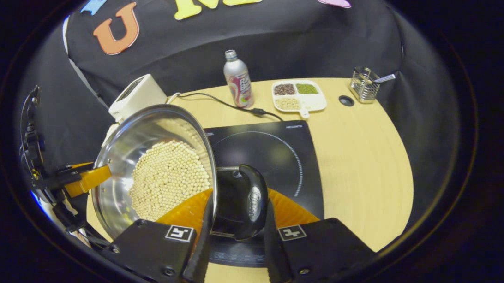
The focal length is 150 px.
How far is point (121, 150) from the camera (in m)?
0.218
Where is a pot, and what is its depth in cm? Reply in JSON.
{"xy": [154, 171], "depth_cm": 21.5}
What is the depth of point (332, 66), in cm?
47.0
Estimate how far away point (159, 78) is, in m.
0.628
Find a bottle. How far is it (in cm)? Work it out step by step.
Location: (237, 79)
Edge pixels: (226, 82), (249, 75)
Size in the image = √((249 - 226)² + (82 - 75)²) = 24 px
Real size ≈ 6.2 cm
Distance = focal length × real size / size in the image = 150 × 6.2 / 24 = 38.8 cm
